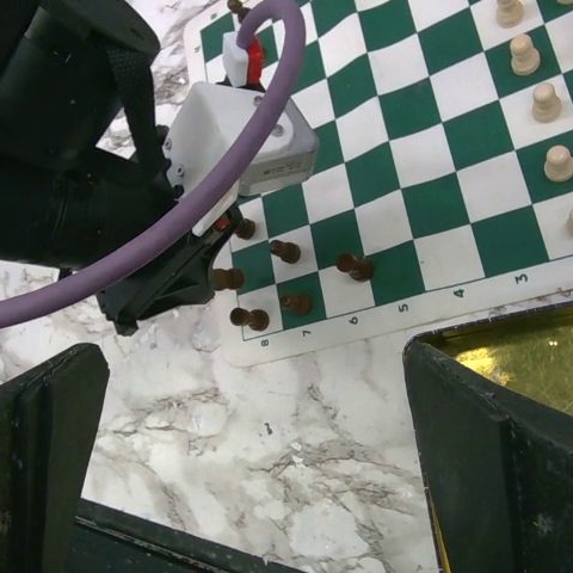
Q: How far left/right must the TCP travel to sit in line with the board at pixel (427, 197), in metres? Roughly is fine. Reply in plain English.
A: The lateral shift required before the jaws line up with the board at pixel (427, 197) is 0.11 metres to the right.
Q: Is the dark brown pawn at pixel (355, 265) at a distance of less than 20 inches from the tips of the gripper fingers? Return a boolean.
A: True
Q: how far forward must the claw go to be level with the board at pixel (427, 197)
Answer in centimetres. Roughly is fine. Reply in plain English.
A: In the pointing direction, the distance still to close between the jaws and the board at pixel (427, 197) is 19 centimetres.
